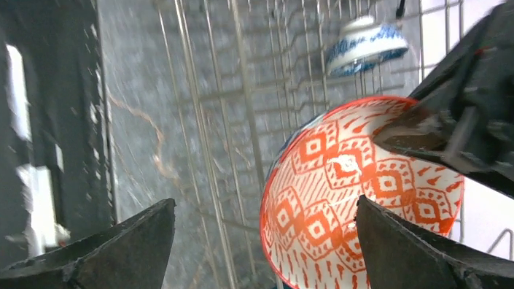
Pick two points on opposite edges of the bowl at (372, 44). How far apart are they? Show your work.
Actual span ≈ 9.9 cm
Opposite edges: (326, 59), (398, 30)
Span in the image = √((398 − 326)² + (59 − 30)²) = 78 px
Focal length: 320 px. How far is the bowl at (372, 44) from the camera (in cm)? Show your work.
Depth = focal length × actual span / span in the image = 320 × 9.9 / 78 = 40.6 cm
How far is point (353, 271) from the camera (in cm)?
19.8
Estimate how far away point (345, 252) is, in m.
0.207
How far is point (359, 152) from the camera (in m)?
0.200
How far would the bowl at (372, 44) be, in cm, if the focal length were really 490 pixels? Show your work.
Depth = focal length × actual span / span in the image = 490 × 9.9 / 78 = 62.2 cm
